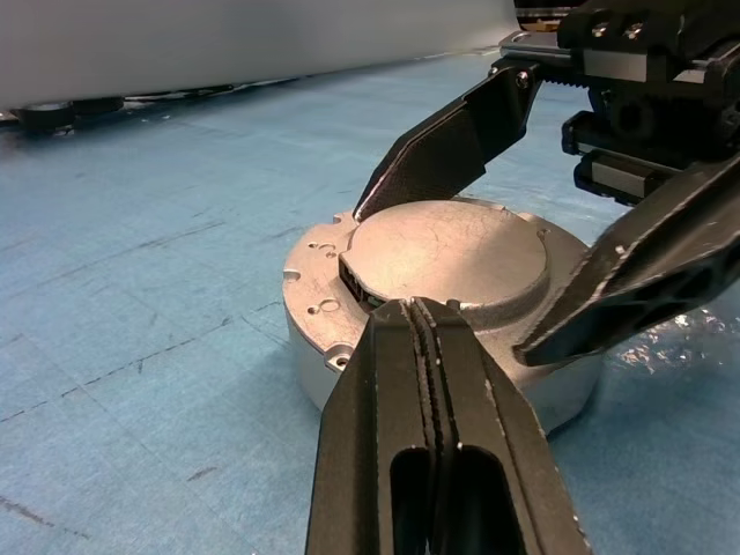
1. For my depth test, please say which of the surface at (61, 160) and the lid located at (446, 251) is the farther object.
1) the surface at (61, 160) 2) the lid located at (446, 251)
1)
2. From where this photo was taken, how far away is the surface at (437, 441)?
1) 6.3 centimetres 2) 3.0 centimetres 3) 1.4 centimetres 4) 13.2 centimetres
1)
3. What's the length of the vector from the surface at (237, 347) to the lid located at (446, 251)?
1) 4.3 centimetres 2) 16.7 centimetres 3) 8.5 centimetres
3)
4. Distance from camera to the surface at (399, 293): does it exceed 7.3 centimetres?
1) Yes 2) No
1)
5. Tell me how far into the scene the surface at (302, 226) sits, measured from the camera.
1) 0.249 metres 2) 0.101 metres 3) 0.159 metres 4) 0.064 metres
1)
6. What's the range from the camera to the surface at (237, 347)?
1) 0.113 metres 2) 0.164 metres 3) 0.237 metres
2)
